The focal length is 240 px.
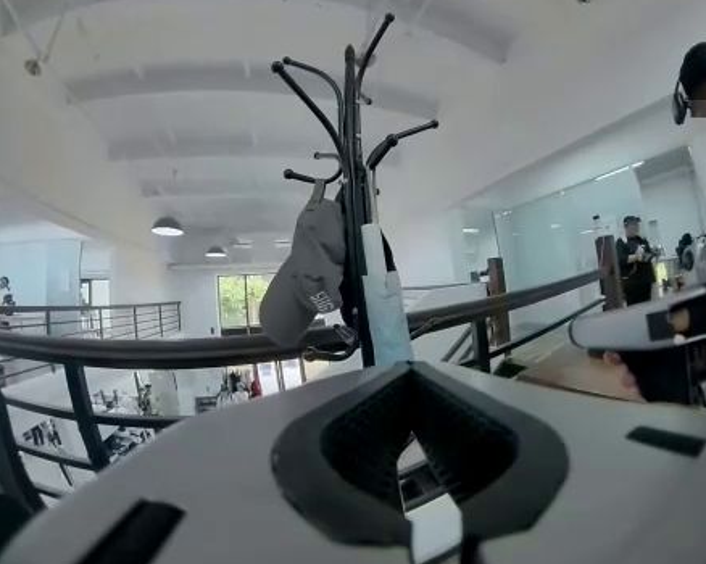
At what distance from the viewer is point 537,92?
1610 mm

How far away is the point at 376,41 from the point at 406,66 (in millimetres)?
3044

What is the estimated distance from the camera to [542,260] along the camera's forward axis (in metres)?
3.339

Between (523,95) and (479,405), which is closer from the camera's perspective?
(479,405)

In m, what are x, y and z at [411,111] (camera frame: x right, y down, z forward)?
(0.847, -2.728, 3.235)

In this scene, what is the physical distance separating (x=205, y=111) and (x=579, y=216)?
19.432 ft

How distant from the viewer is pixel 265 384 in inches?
224.35

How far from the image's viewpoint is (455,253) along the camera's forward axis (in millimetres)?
3976

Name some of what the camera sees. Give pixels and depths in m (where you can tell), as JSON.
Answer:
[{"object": "coat stand", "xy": [357, 145], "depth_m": 0.440}, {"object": "cap", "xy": [305, 279], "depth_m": 0.393}, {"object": "railing", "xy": [89, 350]}, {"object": "umbrella", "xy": [386, 308], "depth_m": 0.368}]

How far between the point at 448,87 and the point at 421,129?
3458 millimetres

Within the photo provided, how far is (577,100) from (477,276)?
3.257 meters

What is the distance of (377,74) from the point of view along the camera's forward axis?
2539 mm

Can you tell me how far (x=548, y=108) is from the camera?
1.555 metres

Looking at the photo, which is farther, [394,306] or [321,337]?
[321,337]

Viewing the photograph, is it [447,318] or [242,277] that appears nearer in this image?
[447,318]

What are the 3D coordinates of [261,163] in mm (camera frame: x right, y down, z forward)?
(-1794, -2143, 4251)

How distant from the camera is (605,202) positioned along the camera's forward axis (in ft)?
7.090

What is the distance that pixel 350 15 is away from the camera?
1.684 meters
